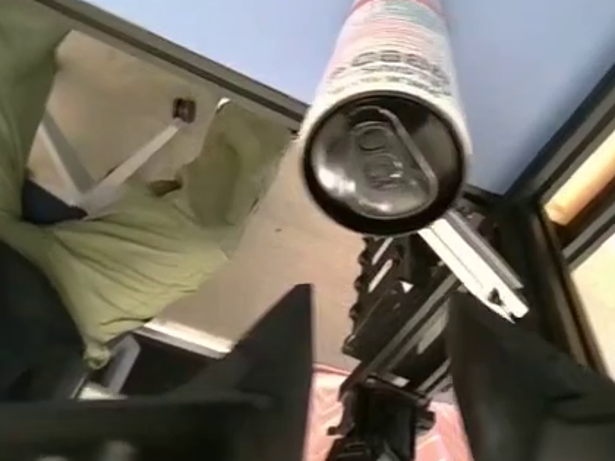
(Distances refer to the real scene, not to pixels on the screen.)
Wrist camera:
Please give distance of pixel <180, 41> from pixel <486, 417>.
29.0 cm

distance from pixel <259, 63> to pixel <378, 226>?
17.9 cm

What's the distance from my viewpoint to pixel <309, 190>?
16.2 cm

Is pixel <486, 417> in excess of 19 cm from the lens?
no

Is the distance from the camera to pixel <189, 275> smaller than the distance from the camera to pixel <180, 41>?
no

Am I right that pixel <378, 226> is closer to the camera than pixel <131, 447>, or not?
no

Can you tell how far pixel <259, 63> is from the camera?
30.2 cm

